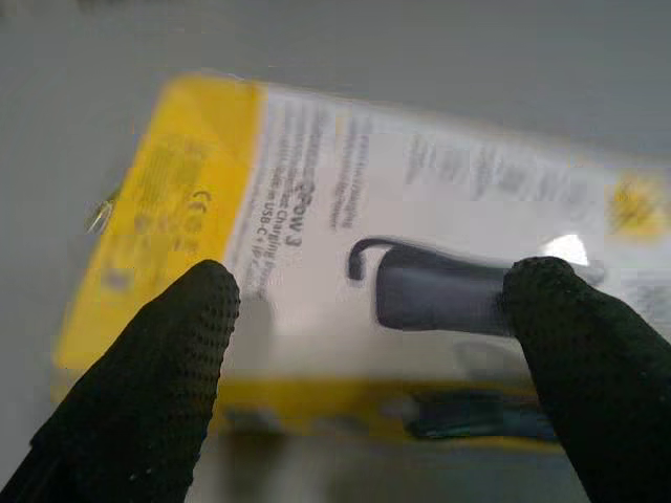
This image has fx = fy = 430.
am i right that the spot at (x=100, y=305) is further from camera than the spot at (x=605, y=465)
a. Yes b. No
a. Yes

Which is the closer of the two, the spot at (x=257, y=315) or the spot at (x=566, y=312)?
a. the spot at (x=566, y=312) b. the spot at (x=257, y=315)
a. the spot at (x=566, y=312)

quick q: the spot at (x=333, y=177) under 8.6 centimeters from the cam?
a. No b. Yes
a. No

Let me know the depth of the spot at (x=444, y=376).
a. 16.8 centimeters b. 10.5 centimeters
b. 10.5 centimeters

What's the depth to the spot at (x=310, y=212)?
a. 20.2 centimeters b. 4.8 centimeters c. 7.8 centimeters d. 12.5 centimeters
d. 12.5 centimeters

